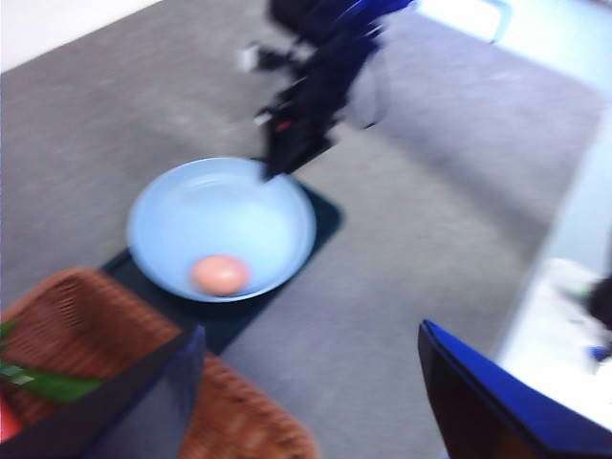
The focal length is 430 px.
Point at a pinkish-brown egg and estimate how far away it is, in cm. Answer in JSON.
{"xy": [220, 274], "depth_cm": 45.2}
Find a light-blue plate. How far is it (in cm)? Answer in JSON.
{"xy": [207, 207], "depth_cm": 54.9}
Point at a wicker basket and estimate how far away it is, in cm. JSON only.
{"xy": [83, 325], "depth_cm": 42.9}
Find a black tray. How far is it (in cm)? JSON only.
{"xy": [224, 320], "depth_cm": 46.0}
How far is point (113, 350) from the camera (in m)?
0.422
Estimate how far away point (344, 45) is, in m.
0.437
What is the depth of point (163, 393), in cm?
9.5
